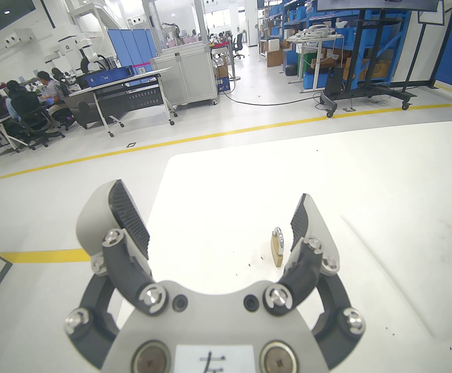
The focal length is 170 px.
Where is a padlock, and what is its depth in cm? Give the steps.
Pixel: (278, 247)
Edge pixels: (277, 226), (277, 267)
Size in the image = 267 - 226 = 41 px
Physical size ≈ 6.3 cm
Depth = focal length · physical size / size in the image = 170 · 6.3 / 41 = 26.1 cm
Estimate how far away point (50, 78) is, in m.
2.943
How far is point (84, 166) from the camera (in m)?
2.108
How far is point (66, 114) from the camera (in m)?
3.392
